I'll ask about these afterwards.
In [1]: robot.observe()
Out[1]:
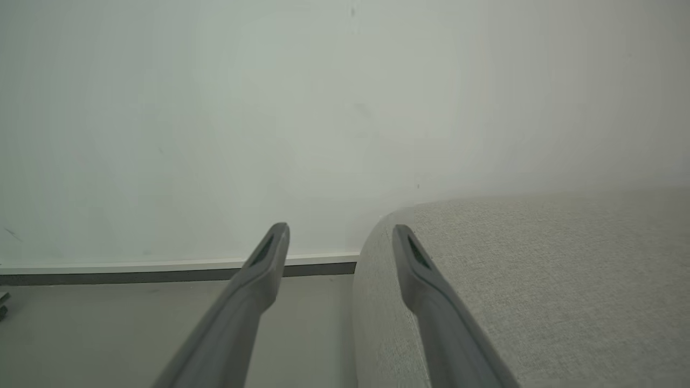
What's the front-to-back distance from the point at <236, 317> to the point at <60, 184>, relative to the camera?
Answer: roughly 49.0 cm
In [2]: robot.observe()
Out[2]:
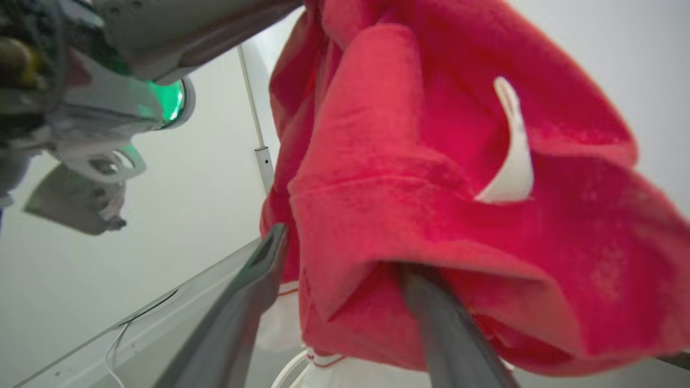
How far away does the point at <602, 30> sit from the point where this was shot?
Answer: roughly 36.6 cm
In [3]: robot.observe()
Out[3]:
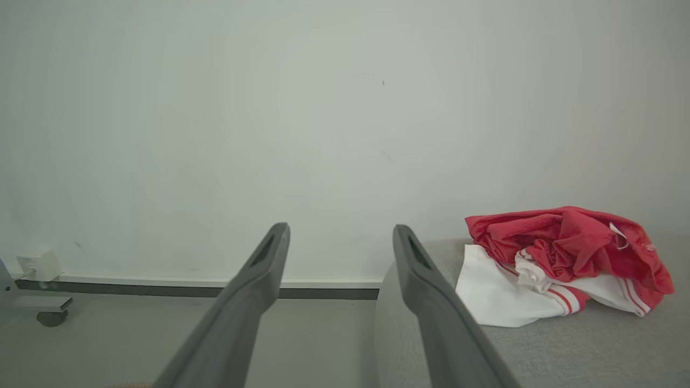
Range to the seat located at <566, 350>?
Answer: roughly 23.5 cm
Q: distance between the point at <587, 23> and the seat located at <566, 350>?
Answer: roughly 64.3 cm
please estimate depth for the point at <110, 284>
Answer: roughly 78.8 cm
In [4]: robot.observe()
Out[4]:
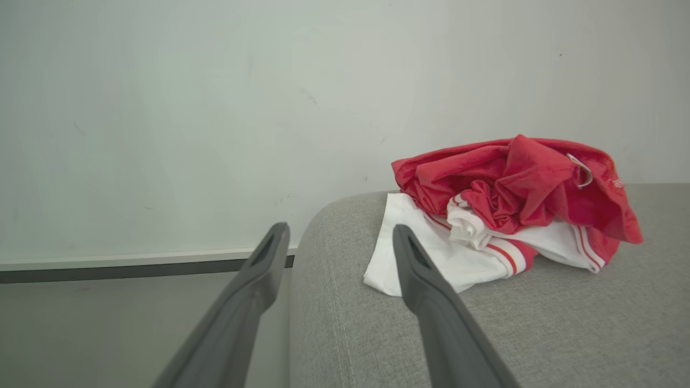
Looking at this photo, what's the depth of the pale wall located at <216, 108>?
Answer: roughly 48.3 cm
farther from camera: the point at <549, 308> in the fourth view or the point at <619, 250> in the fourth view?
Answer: the point at <619, 250> in the fourth view
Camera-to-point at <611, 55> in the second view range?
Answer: roughly 37.3 cm
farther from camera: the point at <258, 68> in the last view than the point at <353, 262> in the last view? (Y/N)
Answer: Y
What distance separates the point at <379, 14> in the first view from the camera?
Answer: roughly 44.0 cm
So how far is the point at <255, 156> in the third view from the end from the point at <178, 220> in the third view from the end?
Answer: roughly 29.5 cm
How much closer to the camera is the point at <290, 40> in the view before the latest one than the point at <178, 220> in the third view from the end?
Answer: 14.9 cm
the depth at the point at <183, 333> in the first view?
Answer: roughly 57.5 cm
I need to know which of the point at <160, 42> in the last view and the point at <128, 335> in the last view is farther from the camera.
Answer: the point at <128, 335> in the last view
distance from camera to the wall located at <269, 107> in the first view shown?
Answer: roughly 50.8 cm
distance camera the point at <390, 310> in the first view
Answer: roughly 25.6 cm
